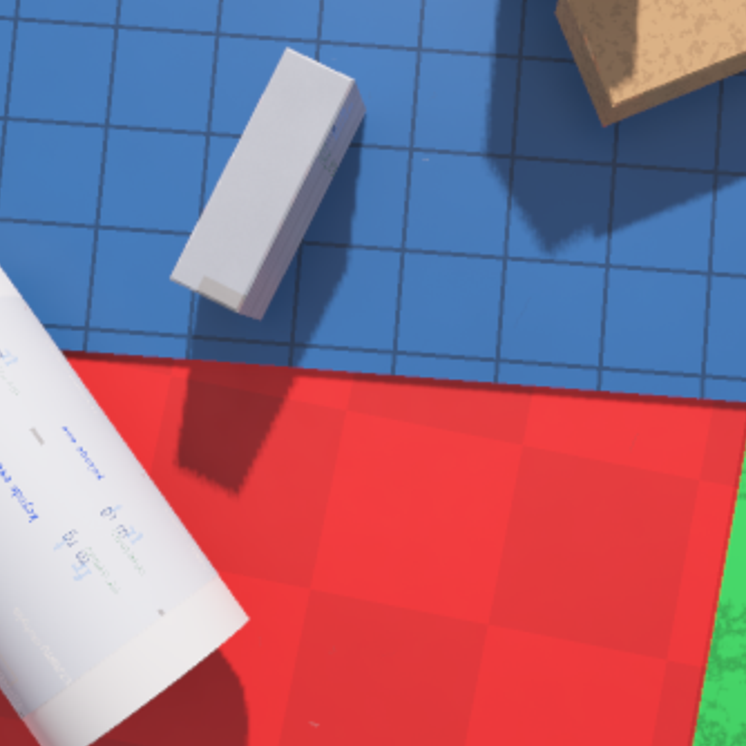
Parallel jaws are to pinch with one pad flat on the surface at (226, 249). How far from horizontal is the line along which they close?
roughly 90°
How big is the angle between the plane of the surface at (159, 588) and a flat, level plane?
roughly 48°
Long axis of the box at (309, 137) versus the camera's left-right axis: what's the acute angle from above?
roughly 64°
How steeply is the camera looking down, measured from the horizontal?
roughly 85°
